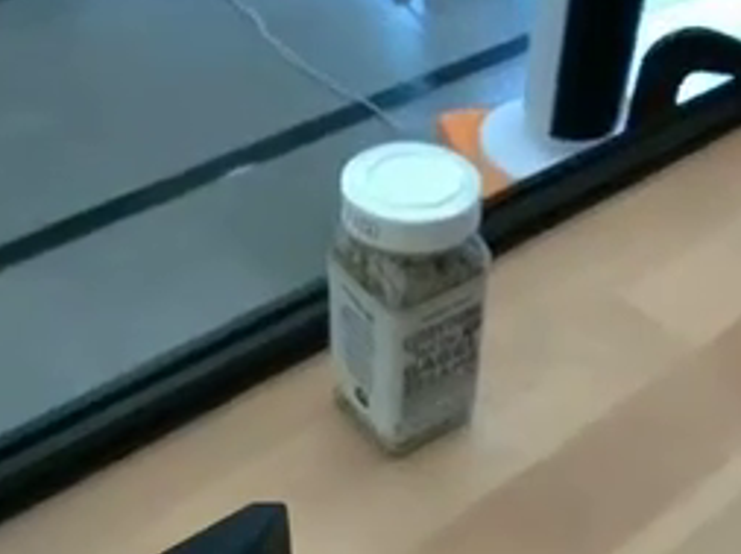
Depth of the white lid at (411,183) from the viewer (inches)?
11.8in
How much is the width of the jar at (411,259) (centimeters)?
5.4cm
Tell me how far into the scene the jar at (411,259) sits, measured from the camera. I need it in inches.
11.8in
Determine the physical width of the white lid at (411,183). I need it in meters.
0.042m
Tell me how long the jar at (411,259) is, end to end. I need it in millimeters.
112mm
